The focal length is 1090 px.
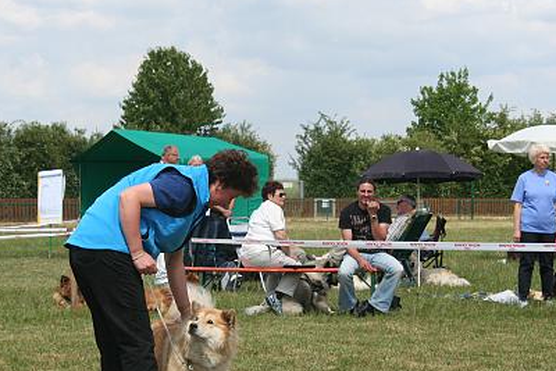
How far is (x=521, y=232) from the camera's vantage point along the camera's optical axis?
441 inches

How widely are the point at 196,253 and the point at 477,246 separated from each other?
352 cm

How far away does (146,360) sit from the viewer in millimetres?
4810

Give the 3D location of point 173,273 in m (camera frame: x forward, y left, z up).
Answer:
(5.15, 0.50, -0.41)

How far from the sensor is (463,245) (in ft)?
38.6

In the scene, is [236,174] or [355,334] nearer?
[236,174]

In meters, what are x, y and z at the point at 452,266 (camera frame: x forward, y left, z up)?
(17.46, -2.77, -1.28)

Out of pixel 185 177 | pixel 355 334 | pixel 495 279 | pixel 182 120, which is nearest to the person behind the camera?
pixel 185 177

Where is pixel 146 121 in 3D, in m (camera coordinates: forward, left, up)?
(62.79, 7.56, 3.68)

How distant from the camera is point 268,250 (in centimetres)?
1133

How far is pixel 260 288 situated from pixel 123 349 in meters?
8.77

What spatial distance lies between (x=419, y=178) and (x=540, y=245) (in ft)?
27.5

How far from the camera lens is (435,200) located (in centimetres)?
4478

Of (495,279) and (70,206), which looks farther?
(70,206)

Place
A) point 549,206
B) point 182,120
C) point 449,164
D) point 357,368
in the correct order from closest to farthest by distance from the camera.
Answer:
point 357,368
point 549,206
point 449,164
point 182,120

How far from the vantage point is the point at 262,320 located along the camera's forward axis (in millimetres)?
10569

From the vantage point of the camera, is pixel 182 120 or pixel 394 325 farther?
pixel 182 120

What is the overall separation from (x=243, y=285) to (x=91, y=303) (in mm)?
8968

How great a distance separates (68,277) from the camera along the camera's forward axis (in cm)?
1187

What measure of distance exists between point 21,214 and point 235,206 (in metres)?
20.2

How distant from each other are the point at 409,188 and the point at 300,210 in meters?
4.44

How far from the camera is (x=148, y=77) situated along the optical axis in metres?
64.0

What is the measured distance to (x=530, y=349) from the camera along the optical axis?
8.65m
